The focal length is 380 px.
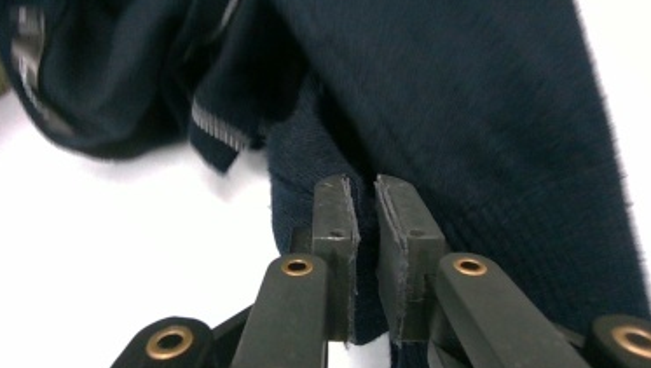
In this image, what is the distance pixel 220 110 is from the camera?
18.1 centimetres

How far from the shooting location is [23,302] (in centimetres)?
20.8

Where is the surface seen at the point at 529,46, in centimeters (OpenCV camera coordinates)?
(6.2, -4.2, 11.3)

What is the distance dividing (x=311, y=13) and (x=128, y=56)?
3.99 inches

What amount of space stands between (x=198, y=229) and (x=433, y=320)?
16.4cm

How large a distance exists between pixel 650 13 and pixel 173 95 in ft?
0.97

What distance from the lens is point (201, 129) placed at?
0.19 meters

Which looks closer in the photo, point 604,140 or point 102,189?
point 604,140

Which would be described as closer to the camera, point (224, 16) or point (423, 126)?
point (423, 126)

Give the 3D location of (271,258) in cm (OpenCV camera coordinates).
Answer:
(-2.7, 3.8, 19.3)

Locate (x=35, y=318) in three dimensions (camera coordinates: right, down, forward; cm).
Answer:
(-15.3, 7.1, 20.1)

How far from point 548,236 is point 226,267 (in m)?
0.15

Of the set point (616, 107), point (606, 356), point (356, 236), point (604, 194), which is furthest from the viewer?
point (616, 107)

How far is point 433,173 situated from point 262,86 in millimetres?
102

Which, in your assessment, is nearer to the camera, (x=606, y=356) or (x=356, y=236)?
(x=606, y=356)

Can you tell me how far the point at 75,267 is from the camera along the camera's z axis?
8.42 inches

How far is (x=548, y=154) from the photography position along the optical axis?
0.365ft

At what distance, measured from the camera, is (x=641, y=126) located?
19.3 centimetres

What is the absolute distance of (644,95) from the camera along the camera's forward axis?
20.3 cm

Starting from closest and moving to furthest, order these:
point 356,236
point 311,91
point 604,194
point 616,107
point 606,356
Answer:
1. point 606,356
2. point 356,236
3. point 604,194
4. point 311,91
5. point 616,107

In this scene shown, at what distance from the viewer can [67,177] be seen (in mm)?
256

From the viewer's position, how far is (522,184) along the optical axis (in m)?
0.11

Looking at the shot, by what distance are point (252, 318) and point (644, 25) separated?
0.971 feet
